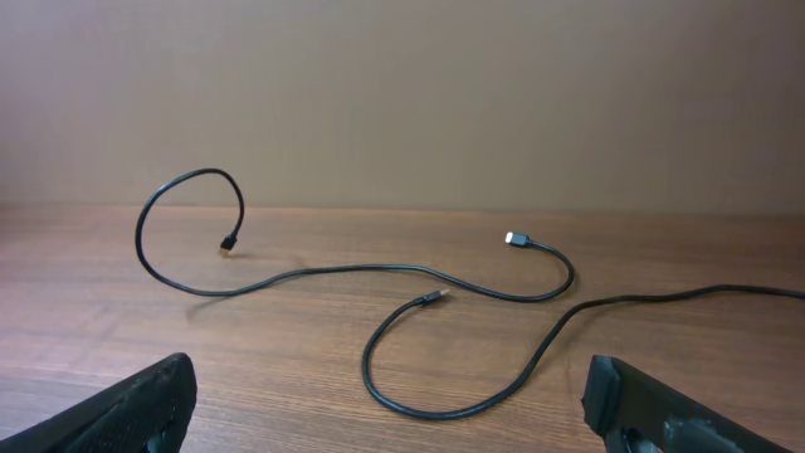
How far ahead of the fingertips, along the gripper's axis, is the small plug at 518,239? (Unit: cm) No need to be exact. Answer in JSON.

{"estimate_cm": 39}

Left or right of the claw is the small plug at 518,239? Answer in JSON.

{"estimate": "right"}

